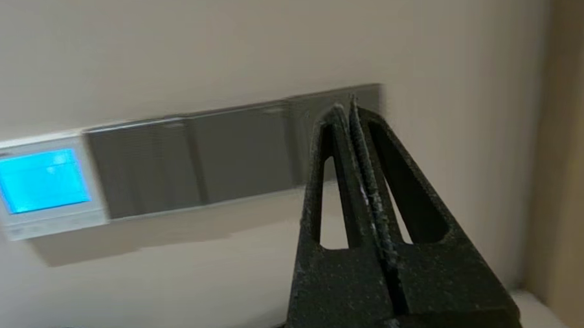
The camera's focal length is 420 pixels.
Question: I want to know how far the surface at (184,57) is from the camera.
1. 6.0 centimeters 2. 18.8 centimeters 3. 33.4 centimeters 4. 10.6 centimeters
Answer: 3. 33.4 centimeters

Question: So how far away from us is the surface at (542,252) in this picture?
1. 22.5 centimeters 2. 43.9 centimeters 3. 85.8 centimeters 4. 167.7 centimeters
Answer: 2. 43.9 centimeters

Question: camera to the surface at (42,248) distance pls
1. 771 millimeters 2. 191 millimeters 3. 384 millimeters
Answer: 3. 384 millimeters

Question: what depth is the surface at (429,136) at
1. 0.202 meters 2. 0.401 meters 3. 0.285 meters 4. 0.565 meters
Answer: 2. 0.401 meters

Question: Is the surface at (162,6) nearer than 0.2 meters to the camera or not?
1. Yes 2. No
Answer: 2. No

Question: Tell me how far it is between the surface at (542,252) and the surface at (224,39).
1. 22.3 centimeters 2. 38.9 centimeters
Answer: 2. 38.9 centimeters

